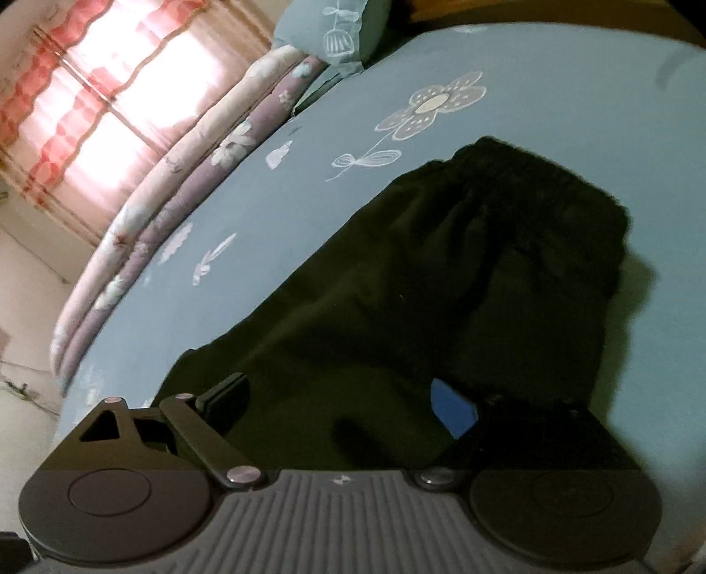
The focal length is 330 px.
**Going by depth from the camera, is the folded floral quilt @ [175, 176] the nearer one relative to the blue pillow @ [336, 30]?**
no

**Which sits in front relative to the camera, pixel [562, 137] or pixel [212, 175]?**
pixel [562, 137]

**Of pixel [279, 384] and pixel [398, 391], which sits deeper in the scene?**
pixel [279, 384]

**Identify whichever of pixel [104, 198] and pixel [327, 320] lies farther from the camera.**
pixel [104, 198]

